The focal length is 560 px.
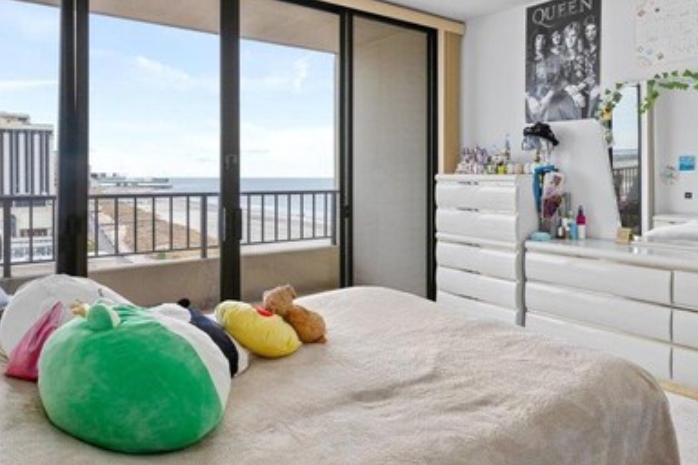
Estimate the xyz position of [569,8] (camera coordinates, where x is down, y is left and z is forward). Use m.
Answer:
(-1.62, -1.59, 3.89)

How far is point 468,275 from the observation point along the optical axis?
4.16 metres

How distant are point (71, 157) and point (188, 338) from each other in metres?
2.23

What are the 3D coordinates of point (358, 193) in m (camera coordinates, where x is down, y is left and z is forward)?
(-0.32, -0.08, 4.44)

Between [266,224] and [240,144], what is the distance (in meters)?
0.71

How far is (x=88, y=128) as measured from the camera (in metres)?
3.19

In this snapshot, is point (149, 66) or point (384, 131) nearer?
point (149, 66)

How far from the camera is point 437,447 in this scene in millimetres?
1270

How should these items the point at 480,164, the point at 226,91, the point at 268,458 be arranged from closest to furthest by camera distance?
the point at 268,458
the point at 226,91
the point at 480,164

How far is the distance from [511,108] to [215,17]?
234 cm

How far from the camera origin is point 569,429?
1.46 m

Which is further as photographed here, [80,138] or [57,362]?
[80,138]

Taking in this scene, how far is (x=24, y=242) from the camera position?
10.3 feet

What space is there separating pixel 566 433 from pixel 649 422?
419mm

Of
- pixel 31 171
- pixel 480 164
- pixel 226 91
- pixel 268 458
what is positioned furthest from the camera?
pixel 480 164

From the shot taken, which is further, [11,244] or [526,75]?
[526,75]

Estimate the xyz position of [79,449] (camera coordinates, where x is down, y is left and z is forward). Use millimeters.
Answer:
(438, 547, 1190)

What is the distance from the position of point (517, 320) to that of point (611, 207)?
101 centimetres

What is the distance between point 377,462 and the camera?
1.21 m

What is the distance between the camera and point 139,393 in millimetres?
1197

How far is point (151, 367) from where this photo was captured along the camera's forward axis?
1237mm

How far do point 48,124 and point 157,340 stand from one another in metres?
2.34

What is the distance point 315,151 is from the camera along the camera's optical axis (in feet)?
13.9
